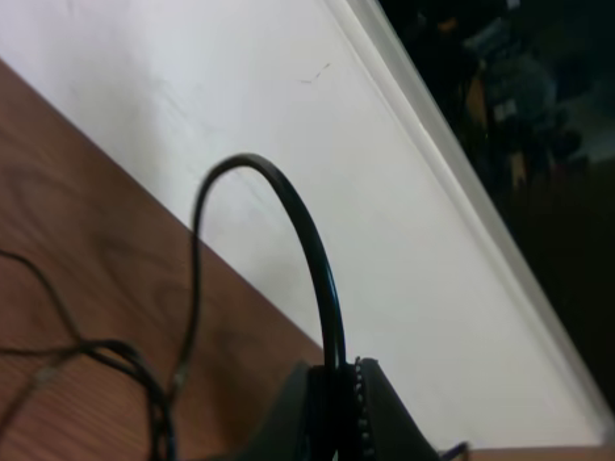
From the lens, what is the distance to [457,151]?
46.9 cm

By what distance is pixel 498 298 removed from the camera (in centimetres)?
58.2

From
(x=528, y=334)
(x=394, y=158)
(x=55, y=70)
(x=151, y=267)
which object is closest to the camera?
(x=394, y=158)

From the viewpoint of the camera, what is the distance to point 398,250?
563 millimetres

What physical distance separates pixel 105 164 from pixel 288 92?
27.5 cm

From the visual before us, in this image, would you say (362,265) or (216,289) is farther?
(216,289)

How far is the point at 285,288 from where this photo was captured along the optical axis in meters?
0.684

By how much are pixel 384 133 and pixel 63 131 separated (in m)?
0.386

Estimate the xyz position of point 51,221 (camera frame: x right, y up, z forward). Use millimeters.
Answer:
(-285, 10, 493)

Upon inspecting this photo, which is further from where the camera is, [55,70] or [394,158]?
[55,70]

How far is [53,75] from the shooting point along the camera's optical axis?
1.652 ft

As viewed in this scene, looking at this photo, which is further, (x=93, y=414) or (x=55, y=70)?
(x=55, y=70)

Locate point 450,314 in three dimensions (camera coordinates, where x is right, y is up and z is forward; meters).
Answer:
(0.215, -0.127, 0.630)

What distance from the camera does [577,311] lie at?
2.290 ft

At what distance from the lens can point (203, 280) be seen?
2.056 feet

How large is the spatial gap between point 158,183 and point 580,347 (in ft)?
2.455

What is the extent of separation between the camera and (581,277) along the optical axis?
2.169 ft

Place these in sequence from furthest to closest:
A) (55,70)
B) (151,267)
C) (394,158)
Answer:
(151,267) > (55,70) > (394,158)

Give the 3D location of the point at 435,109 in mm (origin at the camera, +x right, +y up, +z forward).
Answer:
(136, 128, 444)

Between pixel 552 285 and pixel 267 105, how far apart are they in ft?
1.809

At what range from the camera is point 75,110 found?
0.533 metres

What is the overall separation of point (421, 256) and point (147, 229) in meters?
0.366

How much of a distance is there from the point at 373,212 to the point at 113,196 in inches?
13.04
